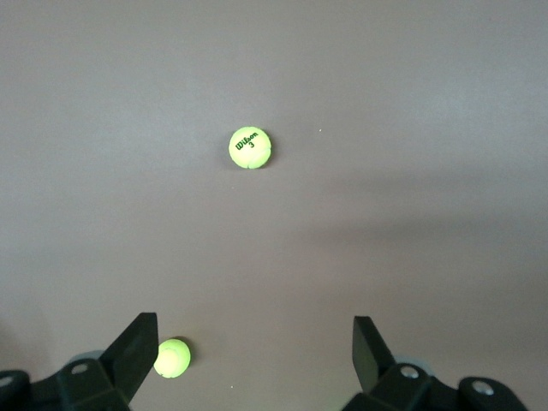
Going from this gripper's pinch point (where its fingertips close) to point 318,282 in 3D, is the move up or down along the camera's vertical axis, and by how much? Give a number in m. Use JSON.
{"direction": "down", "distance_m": 0.076}

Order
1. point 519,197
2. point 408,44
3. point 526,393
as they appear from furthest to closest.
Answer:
point 526,393 > point 519,197 > point 408,44

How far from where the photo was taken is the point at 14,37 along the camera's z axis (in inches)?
22.17

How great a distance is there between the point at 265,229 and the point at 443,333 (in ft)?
1.298

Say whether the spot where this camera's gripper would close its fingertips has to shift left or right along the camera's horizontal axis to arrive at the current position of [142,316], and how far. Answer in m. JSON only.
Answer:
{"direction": "left", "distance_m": 0.052}

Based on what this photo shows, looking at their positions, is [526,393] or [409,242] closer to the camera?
[409,242]

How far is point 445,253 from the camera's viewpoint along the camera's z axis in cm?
60.4

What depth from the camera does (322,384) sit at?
25.93 inches

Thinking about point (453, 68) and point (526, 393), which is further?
point (526, 393)

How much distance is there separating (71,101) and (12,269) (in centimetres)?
34.7

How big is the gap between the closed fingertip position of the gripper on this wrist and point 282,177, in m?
0.442

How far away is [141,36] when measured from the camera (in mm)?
556

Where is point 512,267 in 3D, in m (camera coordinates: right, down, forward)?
(0.433, 0.107, 0.604)

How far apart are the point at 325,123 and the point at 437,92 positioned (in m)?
0.193

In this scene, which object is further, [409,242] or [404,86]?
[409,242]

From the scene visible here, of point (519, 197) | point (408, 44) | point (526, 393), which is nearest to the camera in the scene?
point (408, 44)

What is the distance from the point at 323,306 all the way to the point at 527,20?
23.26 inches

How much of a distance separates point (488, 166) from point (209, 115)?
1.622ft

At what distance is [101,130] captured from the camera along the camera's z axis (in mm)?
586

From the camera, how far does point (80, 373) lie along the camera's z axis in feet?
0.336

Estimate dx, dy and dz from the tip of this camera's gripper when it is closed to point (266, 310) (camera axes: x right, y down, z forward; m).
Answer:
(-0.009, 0.131, 0.471)

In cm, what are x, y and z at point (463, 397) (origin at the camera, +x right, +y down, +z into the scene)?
(5.4, 5.4, 9.4)

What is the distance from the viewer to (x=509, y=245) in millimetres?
597

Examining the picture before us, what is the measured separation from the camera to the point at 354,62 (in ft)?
1.813

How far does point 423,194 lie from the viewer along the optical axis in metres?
0.587

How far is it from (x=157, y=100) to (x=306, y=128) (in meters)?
0.263

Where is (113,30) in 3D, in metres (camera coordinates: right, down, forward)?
(-0.276, -0.302, 0.556)
